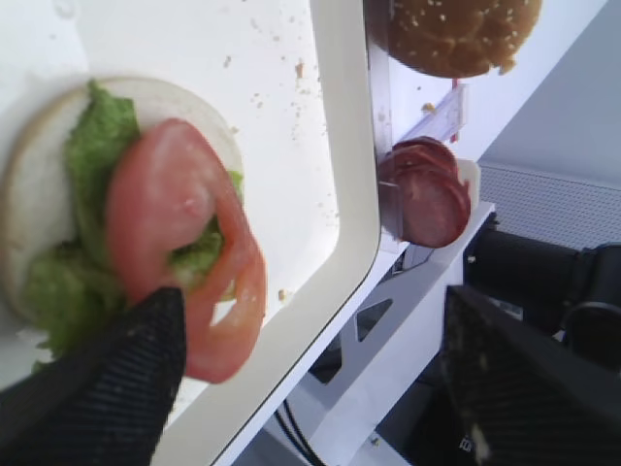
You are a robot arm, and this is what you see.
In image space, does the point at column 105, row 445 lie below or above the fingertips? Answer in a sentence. The point at column 105, row 445 appears below the fingertips in the photo.
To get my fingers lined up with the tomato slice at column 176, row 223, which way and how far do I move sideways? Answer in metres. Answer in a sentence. Compared with the fingertips, the tomato slice at column 176, row 223 sits off to the side by 0.041 metres to the left.
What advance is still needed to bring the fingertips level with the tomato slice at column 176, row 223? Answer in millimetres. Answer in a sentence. Along the gripper's pointing direction, the tomato slice at column 176, row 223 lies ahead of the fingertips by 27 millimetres.
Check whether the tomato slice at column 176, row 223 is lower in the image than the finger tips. No.
